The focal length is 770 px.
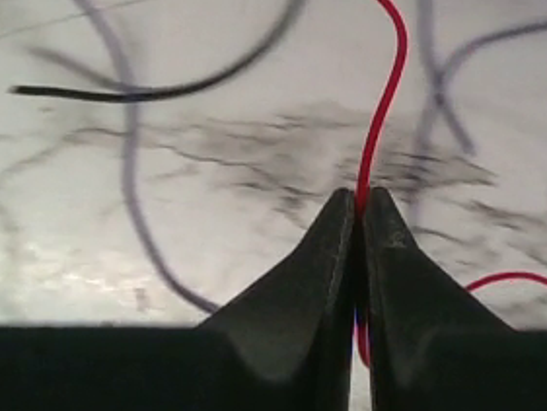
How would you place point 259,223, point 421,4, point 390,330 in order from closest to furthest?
point 390,330 < point 421,4 < point 259,223

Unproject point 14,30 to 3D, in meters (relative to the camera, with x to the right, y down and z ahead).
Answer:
(-0.076, -0.052, 0.231)

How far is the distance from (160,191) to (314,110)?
0.055m

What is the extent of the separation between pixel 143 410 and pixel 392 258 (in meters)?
0.074

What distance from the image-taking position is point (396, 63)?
0.238 m

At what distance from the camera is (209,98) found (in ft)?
0.787

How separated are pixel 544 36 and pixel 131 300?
16.0cm

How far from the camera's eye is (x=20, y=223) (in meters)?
0.252

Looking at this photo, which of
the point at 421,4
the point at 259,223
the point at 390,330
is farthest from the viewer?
the point at 259,223

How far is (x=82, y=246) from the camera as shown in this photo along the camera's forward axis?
0.255 meters

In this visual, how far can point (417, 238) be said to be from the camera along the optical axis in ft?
0.850

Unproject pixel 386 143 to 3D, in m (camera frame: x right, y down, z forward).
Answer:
(0.037, -0.020, 0.247)

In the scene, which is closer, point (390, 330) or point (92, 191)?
point (390, 330)

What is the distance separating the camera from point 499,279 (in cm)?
26.6

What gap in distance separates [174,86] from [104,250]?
0.058 meters

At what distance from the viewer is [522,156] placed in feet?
0.822

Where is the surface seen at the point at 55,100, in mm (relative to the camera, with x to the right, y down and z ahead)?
(-65, -32, 239)

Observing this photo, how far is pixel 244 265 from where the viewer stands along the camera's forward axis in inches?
10.23

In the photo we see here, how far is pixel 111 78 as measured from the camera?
0.237 meters

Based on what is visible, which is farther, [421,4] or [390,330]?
[421,4]

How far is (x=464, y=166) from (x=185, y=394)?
9.00 inches

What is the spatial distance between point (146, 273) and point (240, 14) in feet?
0.294
